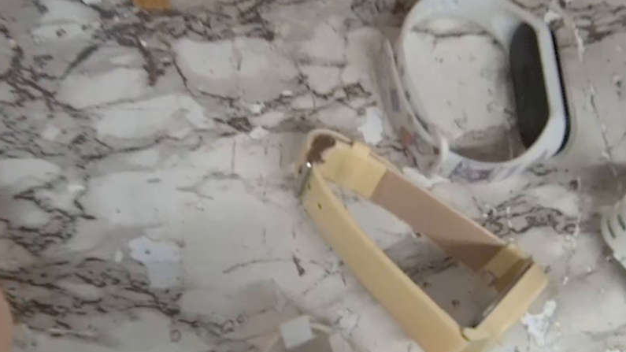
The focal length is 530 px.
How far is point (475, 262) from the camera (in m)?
0.17
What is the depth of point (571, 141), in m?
0.18
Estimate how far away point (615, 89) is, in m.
0.21
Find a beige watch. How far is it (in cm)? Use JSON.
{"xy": [341, 164], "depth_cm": 17.0}
